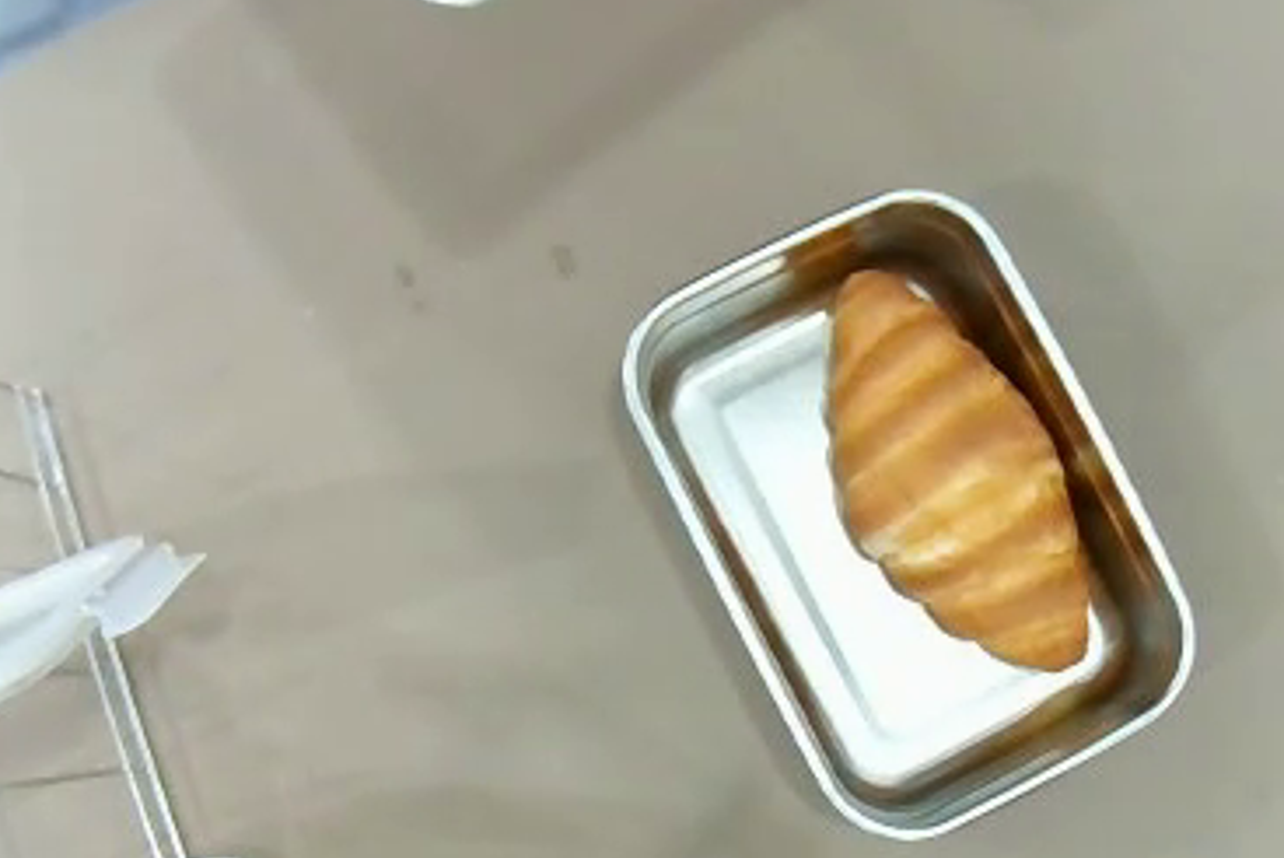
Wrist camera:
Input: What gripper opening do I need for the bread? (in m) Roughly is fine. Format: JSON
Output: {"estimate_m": 0.07}
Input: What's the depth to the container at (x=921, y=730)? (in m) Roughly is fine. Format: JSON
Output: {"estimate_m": 0.43}
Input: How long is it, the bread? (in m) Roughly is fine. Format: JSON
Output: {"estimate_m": 0.12}
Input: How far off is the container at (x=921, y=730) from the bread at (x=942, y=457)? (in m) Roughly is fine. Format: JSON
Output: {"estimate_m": 0.10}
